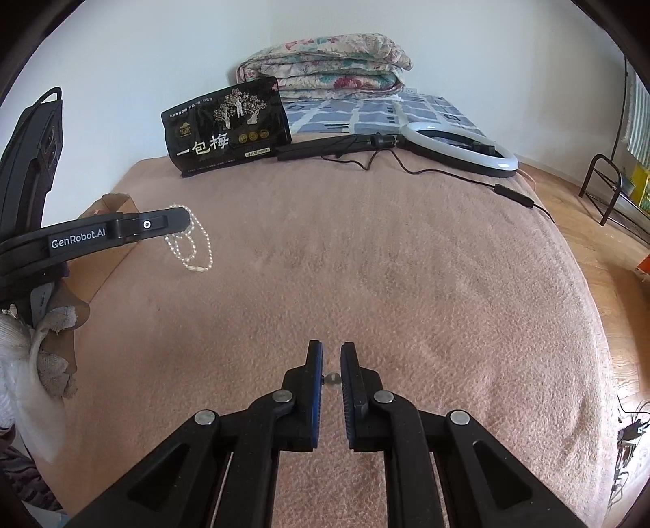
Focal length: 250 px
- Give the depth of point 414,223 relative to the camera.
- 252 millimetres.
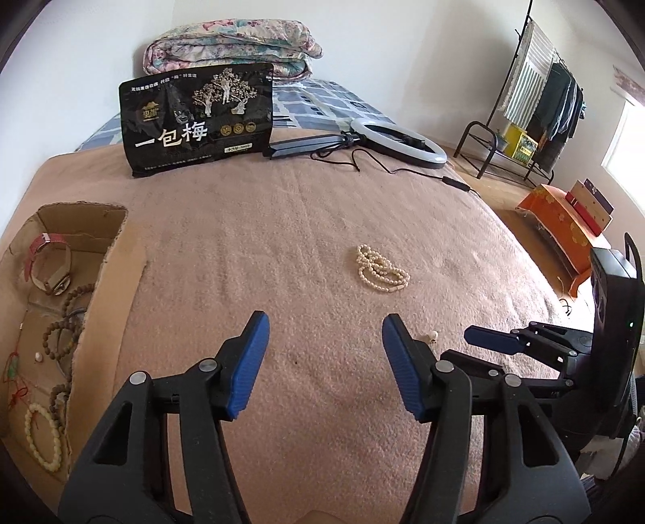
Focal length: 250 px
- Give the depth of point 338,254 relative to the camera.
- 256 millimetres.
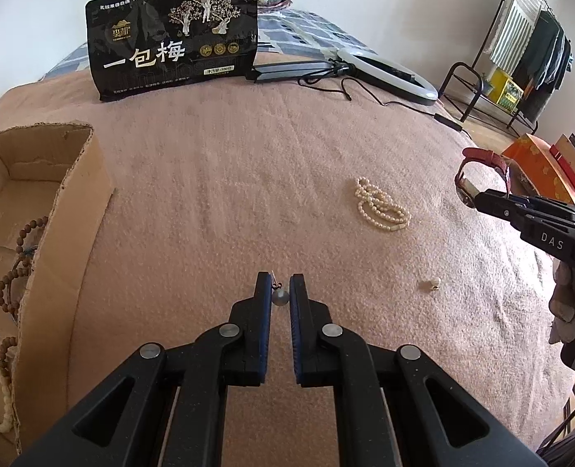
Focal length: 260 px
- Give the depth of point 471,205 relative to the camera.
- 194 millimetres.
